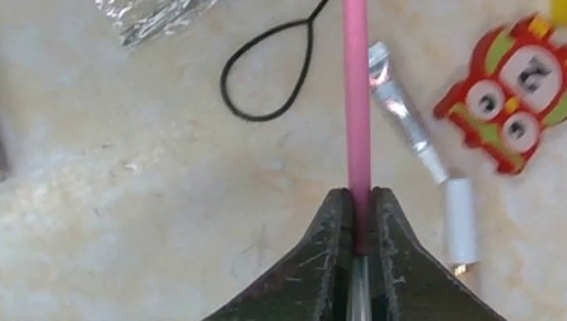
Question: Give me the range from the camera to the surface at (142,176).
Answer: Close to 294 mm.

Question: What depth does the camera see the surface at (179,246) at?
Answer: Roughly 295 mm.

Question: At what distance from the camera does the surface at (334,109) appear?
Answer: It's about 303 mm away.

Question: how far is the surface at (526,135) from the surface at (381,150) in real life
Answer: Roughly 69 mm in a straight line.

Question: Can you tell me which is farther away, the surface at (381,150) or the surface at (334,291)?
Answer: The surface at (381,150), it's more distant.

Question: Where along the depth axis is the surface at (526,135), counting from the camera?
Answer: It's about 294 mm away.

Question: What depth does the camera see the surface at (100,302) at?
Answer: Maybe 292 mm.

